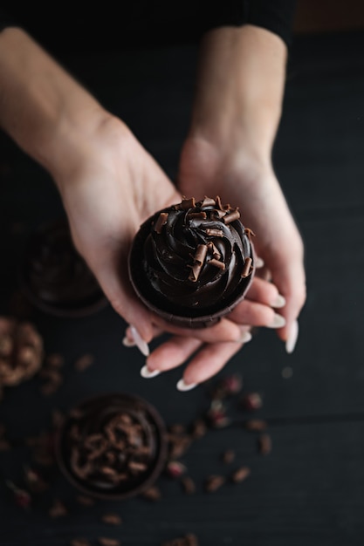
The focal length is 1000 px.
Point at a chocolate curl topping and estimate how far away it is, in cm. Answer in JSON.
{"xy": [198, 262], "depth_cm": 50.9}
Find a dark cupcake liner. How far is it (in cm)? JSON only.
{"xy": [124, 487], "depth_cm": 68.3}
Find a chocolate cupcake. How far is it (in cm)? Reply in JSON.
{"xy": [192, 262], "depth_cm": 52.2}
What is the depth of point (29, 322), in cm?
74.5
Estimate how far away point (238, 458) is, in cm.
71.4
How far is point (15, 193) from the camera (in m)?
0.76
